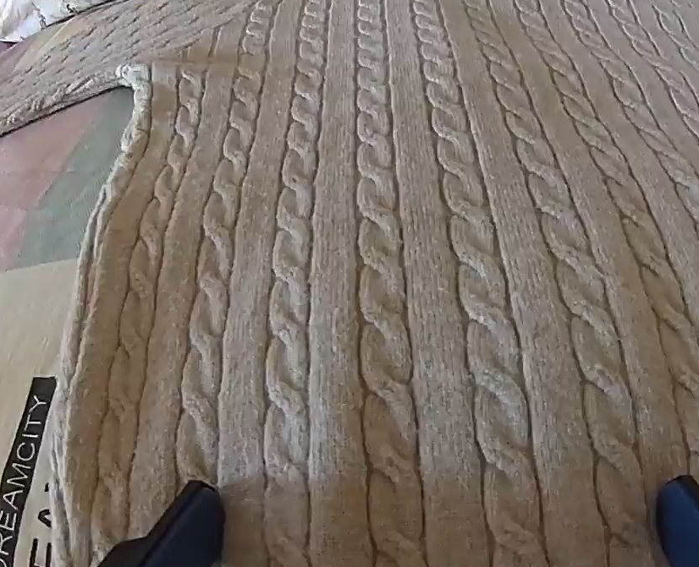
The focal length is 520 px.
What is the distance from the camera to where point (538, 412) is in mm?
112

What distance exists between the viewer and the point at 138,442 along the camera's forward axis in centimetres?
12.6

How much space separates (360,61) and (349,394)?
0.520ft

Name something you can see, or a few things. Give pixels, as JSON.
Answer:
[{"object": "beige cable-knit sweater", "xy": [446, 266]}]

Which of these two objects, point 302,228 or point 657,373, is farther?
point 302,228

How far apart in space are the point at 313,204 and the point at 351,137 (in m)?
0.035

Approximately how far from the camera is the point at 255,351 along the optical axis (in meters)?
0.135

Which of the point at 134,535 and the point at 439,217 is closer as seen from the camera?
the point at 134,535

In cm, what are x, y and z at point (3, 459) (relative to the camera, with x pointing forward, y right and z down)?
(14.2, -12.2, 5.4)

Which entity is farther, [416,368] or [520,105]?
[520,105]

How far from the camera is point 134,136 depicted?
0.205 meters

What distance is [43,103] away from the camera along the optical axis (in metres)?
0.273

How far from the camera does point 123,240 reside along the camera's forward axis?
0.548ft

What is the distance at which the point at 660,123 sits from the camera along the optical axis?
16.9 cm

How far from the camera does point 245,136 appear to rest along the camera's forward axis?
19.5cm

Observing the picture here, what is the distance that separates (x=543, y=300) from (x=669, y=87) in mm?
138

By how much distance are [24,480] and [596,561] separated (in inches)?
6.56

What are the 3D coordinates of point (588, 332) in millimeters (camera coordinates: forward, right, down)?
(121, 60, 12)
